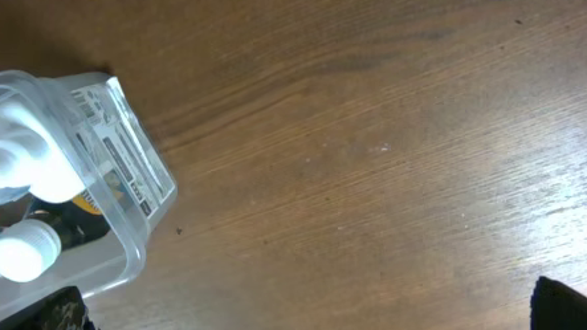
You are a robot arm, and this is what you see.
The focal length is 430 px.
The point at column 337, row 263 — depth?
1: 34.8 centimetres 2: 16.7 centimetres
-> 1
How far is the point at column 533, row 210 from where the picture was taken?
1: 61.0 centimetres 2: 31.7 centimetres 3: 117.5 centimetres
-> 2
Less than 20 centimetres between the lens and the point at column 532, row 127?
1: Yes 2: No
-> 2
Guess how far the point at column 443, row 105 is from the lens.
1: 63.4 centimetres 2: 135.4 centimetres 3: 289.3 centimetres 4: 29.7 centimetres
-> 4
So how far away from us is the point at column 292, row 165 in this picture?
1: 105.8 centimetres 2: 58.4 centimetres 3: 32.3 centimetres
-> 3
